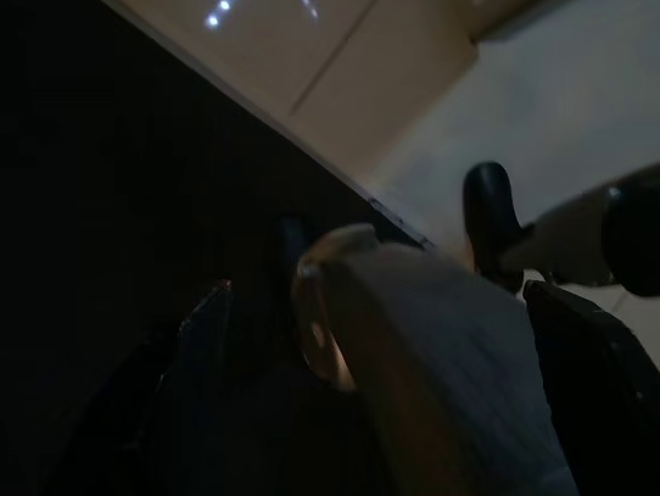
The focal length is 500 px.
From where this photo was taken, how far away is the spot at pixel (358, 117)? 659 mm
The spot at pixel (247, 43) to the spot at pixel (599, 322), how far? 624 mm
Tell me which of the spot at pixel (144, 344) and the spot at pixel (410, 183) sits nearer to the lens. The spot at pixel (144, 344)
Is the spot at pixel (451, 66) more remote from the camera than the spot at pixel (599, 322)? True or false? True
